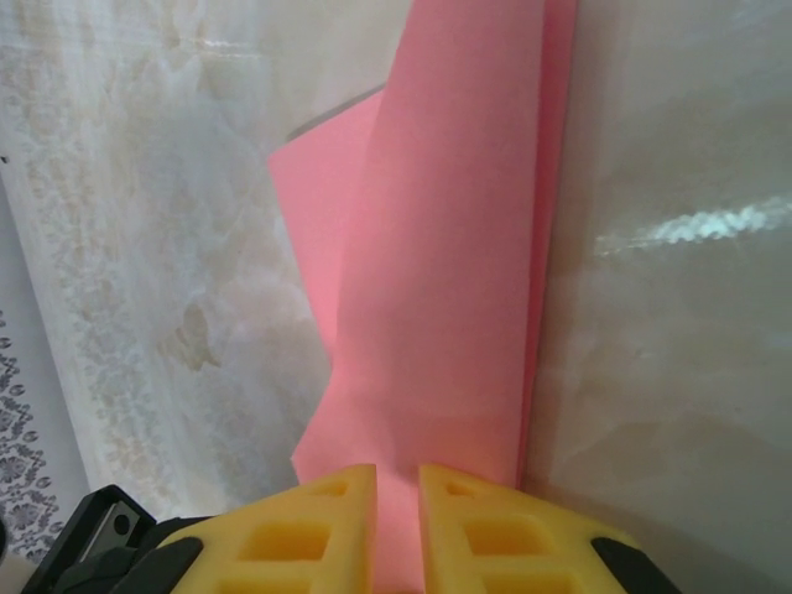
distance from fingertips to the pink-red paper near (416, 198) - 0.05 m
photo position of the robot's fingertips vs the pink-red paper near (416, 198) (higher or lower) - lower
